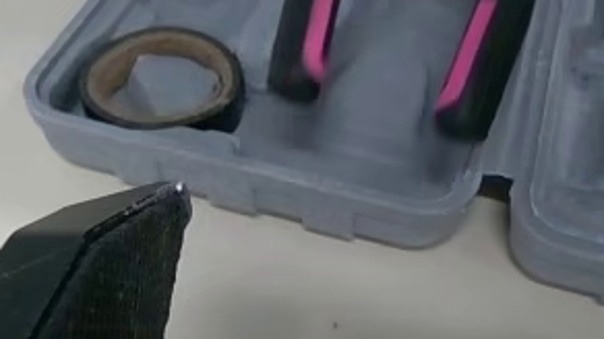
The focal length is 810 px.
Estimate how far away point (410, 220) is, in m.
0.195
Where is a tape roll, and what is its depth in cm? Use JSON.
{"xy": [106, 75], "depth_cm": 22.4}
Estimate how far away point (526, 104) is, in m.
0.222
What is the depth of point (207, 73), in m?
0.230
